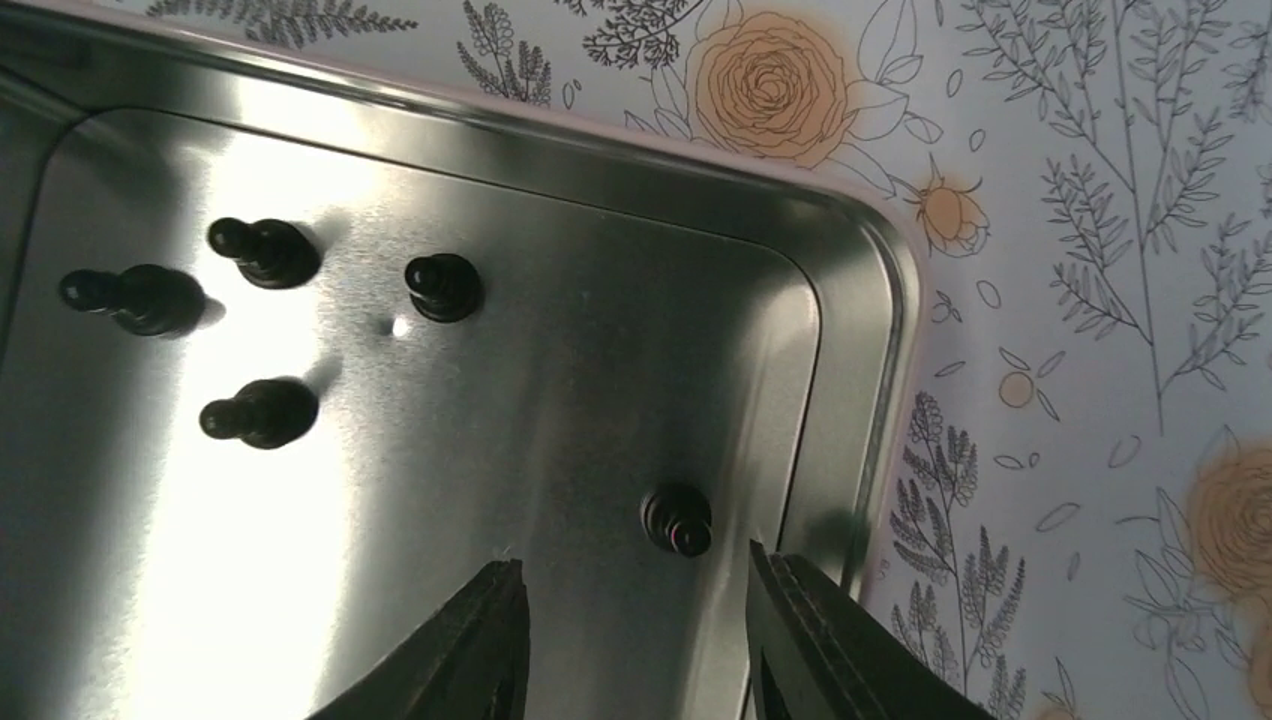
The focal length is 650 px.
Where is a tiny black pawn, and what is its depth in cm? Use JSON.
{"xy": [267, 246], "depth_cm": 13.5}
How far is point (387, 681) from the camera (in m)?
0.06
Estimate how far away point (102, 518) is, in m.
0.14
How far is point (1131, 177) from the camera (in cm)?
16.6
